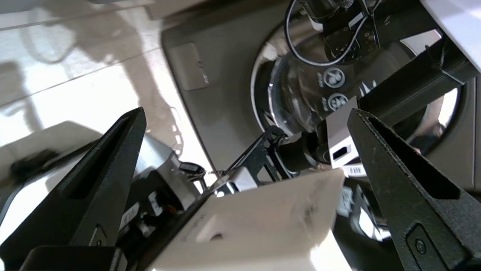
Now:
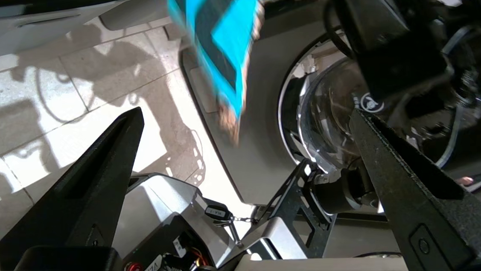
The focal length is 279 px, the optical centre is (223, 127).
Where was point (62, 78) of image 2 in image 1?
[46, 45]
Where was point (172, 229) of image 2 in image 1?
[148, 184]
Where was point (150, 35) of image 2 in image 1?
[132, 13]
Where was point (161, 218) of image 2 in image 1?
[138, 170]
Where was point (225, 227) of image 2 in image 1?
[196, 181]
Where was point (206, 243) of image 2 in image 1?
[180, 198]
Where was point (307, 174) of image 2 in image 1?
[273, 137]
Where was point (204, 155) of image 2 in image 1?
[182, 131]
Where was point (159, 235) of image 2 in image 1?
[136, 186]
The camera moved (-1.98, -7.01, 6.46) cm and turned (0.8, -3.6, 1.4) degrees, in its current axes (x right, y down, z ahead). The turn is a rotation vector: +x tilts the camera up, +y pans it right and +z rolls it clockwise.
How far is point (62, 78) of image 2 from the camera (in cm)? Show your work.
Match in image 1: (46, 45)
Lens distortion: small
Without the rotation = (46, 45) rotated by (-0.8, 3.6, -1.4) degrees = (68, 56)
Parallax in y = 56 - 78 = -22 px
Pixels from centre = 56 - 127 = -71 px
Depth = (focal length × move down - pixels from centre × move ahead) / parallax = (279 × (-7.01) - (-71) × 6.46) / (-22) = (-1955.79 - (-458.66)) / (-22) = -1497.13 / (-22) = 68.1 cm
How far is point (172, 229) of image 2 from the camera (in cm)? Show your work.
Match in image 1: (148, 184)
Lens distortion: small
Without the rotation = (148, 184) rotated by (-0.8, 3.6, -1.4) degrees = (168, 189)
Parallax in y = 189 - 229 = -40 px
Pixels from centre = 189 - 127 = 62 px
Depth = (focal length × move down - pixels from centre × move ahead) / parallax = (279 × (-7.01) - 62 × 6.46) / (-40) = (-1955.79 - 400.52) / (-40) = -2356.31 / (-40) = 58.9 cm
